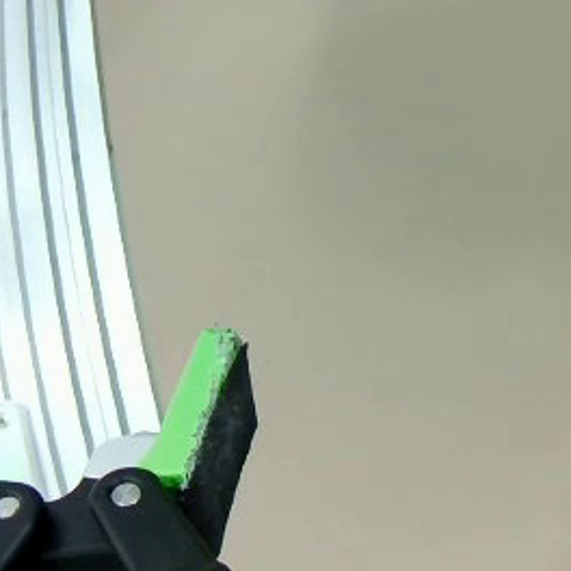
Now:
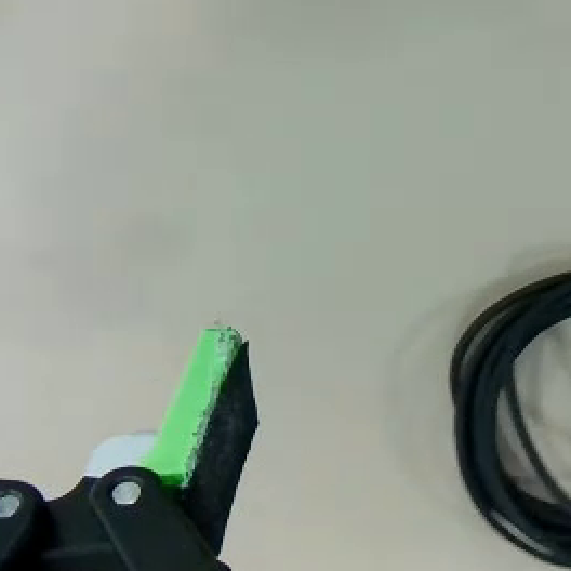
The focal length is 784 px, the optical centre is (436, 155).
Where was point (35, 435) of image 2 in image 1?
[256, 243]
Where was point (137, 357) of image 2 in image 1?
[389, 196]
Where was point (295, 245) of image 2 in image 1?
[551, 143]
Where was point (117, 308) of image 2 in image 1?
[384, 153]
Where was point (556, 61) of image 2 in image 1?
out of view
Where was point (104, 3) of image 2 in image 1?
out of view
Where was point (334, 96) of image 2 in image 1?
out of view
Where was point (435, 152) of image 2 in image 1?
out of view
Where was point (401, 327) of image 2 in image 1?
out of view
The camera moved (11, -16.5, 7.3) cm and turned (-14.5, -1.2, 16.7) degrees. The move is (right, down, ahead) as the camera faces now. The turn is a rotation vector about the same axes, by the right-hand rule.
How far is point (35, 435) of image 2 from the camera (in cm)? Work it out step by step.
Same point in image 1: (256, 243)
Lens distortion: too large to triangulate
Depth by eye ≈ 32.6 cm
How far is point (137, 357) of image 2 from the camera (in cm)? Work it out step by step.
Same point in image 1: (389, 196)
Lens distortion: too large to triangulate
Depth by eye ≈ 32.6 cm
